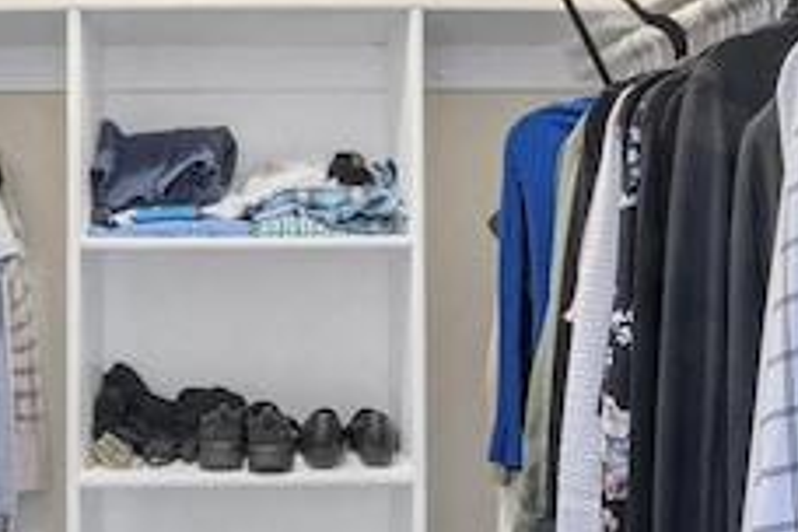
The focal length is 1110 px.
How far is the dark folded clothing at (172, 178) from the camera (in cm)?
202.5
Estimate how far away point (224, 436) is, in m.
1.941
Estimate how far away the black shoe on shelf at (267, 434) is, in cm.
193.5
